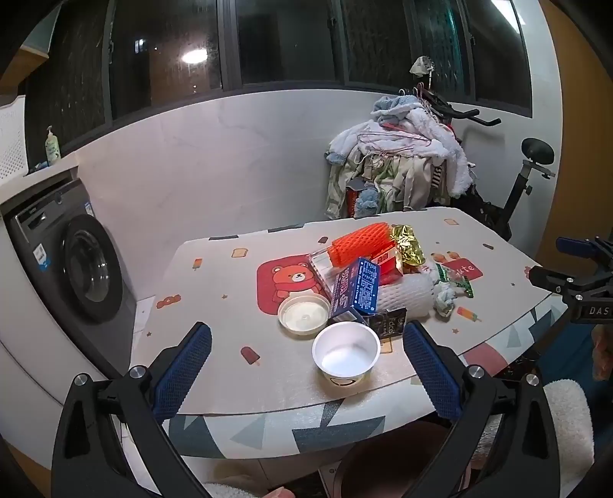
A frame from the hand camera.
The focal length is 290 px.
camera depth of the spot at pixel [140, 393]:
61 millimetres
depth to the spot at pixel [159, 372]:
74 millimetres
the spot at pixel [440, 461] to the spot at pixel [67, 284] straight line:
1009 millimetres
